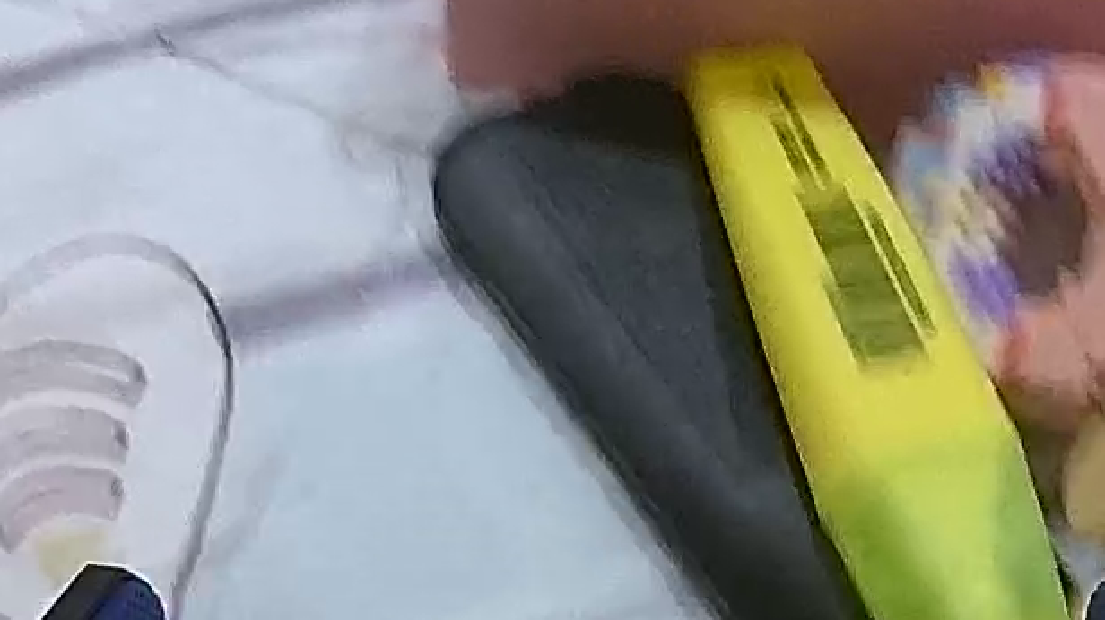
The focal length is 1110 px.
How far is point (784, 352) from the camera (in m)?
0.137
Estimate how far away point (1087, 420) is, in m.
0.137
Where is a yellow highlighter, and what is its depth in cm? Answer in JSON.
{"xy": [915, 472], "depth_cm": 12.1}
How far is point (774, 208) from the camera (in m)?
0.148
